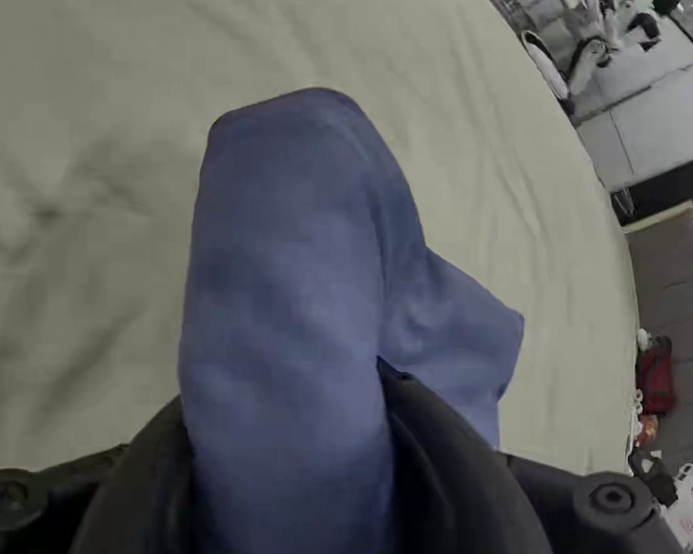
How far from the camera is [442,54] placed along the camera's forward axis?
14.59 inches

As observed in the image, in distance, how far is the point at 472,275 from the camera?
0.29m

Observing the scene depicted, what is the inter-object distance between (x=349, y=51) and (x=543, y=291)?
34.1 centimetres

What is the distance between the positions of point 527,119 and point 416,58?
13.77 inches

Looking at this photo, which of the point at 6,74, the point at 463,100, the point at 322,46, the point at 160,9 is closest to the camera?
the point at 6,74

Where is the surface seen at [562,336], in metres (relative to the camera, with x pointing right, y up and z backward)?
(0.279, -0.088, -0.420)

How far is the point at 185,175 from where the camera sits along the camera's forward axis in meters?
0.16

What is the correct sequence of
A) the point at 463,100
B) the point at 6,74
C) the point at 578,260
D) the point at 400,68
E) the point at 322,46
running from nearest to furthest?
the point at 6,74
the point at 322,46
the point at 400,68
the point at 463,100
the point at 578,260

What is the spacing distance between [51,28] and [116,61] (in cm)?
4.5

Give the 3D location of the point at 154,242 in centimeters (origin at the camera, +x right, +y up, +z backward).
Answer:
(-8.6, 1.3, -14.7)

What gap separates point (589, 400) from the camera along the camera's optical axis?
48.7 centimetres

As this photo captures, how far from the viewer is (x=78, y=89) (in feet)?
0.40

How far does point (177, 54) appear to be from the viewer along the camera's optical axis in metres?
0.16

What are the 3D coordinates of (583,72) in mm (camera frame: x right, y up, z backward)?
(1834, 1408, -2035)

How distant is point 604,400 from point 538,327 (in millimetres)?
388

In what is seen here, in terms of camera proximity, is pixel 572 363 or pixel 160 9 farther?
pixel 572 363

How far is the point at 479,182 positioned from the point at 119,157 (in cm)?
31.2

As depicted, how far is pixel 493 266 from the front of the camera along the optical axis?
0.32 meters

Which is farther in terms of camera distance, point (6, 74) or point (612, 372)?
point (612, 372)

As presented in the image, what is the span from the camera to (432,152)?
29.3 centimetres

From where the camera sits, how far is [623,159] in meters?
2.48

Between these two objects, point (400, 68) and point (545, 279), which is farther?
point (545, 279)

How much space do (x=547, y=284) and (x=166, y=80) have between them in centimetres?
44.5
